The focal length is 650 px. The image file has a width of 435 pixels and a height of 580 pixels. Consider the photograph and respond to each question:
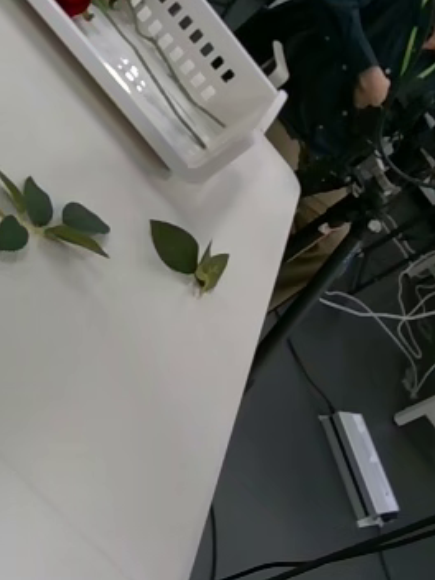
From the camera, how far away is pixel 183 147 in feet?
2.834

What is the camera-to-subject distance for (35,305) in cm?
51.9

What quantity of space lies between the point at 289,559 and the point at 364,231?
1.037 meters

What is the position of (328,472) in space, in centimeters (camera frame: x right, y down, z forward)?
(38.1, 62.6, 226.5)

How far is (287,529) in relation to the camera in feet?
6.339

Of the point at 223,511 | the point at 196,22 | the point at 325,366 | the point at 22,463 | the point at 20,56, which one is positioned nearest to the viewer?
the point at 22,463

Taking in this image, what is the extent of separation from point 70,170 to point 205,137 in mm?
319

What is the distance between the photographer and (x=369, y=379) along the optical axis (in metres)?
2.948

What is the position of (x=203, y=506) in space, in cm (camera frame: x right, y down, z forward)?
(-1.2, 18.2, 55.2)

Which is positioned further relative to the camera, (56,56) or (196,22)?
(196,22)

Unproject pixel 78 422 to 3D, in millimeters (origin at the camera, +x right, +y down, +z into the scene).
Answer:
(-105, 100, 491)

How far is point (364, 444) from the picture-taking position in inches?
93.52

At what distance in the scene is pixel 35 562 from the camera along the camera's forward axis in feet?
1.335

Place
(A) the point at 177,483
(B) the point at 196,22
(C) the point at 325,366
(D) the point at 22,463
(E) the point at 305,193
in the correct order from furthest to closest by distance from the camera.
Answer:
(C) the point at 325,366 → (E) the point at 305,193 → (B) the point at 196,22 → (A) the point at 177,483 → (D) the point at 22,463

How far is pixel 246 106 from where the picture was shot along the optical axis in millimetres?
974

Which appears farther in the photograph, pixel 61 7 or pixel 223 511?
pixel 223 511

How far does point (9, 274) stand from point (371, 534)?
208.4cm

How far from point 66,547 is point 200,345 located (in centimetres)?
27.8

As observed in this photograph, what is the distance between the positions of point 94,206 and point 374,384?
2.493 m

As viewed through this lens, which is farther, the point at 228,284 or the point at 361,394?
the point at 361,394

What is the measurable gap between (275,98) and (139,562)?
2.209ft

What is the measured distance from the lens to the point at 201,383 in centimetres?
63.9

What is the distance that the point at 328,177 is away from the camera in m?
1.309
